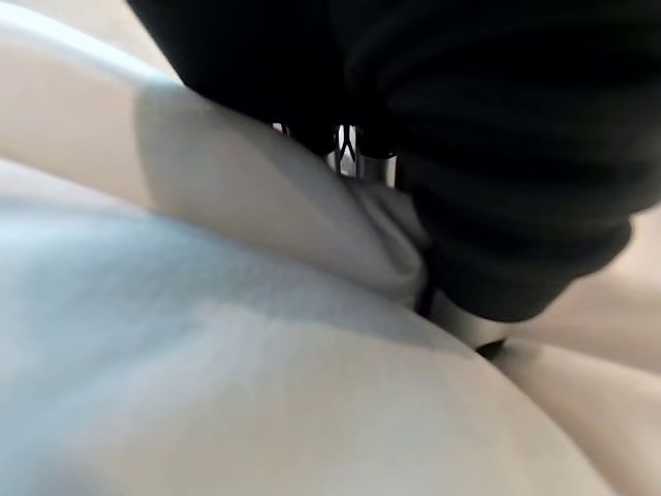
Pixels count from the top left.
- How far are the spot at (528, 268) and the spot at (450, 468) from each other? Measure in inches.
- Straight line: 1.7 in.
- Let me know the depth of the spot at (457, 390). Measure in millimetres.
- The depth is 75 mm.
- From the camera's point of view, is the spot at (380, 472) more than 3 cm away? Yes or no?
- yes
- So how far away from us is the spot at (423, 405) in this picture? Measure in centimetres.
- Looks like 7.0 cm.
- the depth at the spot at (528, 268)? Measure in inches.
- The camera is 2.5 in from the spot at (528, 268).
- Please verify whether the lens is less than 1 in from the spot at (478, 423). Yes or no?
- no
